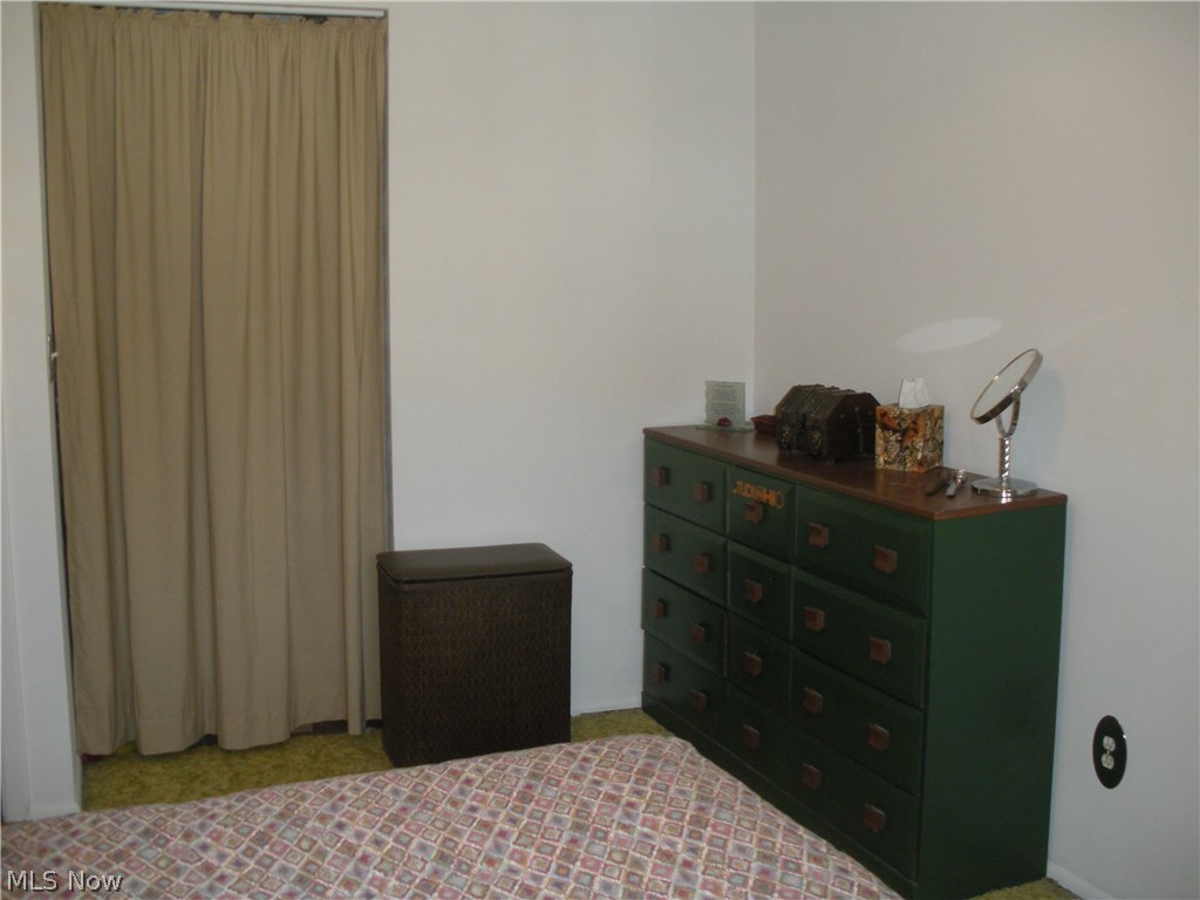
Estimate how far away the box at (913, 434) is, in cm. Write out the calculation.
Edges: (875, 438), (944, 438)
Actual size ≈ 16.9 cm
Size in the image = 944 - 875 = 69 px
Focal length ≈ 1250 px
Depth = focal length × actual size / size in the image = 1250 × 16.9 / 69 = 306.2 cm
